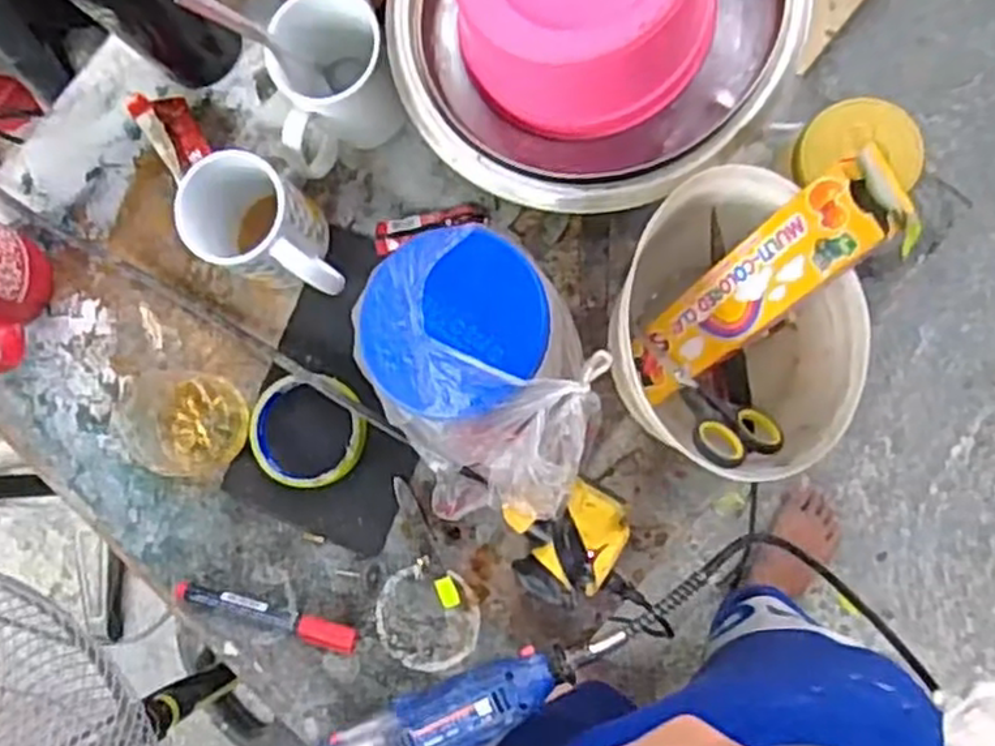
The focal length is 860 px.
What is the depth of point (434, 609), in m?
0.641
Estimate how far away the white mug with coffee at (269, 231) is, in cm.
63.2
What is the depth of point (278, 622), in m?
0.652
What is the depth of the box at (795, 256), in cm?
51.5
